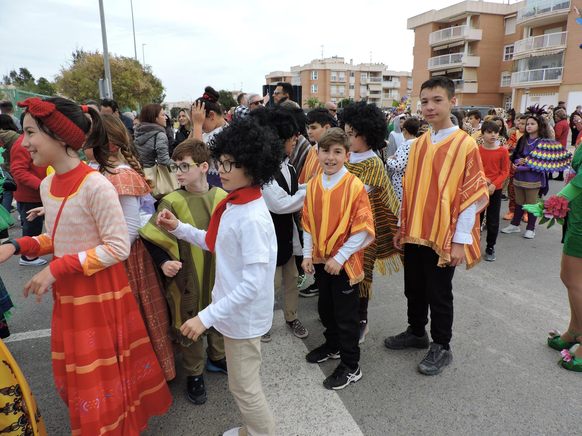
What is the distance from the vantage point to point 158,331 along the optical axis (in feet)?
7.67

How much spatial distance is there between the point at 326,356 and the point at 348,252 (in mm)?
1034

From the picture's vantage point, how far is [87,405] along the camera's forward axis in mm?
1813

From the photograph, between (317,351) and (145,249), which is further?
(317,351)

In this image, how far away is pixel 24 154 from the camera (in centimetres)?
447

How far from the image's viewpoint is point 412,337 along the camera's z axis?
121 inches

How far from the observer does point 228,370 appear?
1.93m

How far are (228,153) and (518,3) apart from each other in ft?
138

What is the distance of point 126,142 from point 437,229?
88.1 inches

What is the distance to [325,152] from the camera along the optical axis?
2.54 meters

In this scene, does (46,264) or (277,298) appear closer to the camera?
(277,298)

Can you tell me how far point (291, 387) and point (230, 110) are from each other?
34.3 feet

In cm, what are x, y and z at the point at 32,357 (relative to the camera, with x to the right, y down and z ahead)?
(-215, 116, 302)

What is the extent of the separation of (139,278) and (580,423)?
290cm

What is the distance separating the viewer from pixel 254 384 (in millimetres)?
1903

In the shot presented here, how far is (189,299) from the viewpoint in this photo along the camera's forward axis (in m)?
2.39

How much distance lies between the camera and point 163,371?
7.70ft

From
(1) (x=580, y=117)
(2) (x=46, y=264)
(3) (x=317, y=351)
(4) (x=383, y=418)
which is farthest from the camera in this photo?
(1) (x=580, y=117)

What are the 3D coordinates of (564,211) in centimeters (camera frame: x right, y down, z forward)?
(206, -5, 274)

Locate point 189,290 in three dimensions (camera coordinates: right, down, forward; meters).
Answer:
(-0.67, 0.48, 2.39)

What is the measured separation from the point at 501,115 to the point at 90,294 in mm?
9862

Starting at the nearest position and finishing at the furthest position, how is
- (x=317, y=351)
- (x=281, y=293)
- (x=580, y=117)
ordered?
1. (x=317, y=351)
2. (x=281, y=293)
3. (x=580, y=117)

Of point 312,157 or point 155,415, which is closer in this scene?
point 155,415
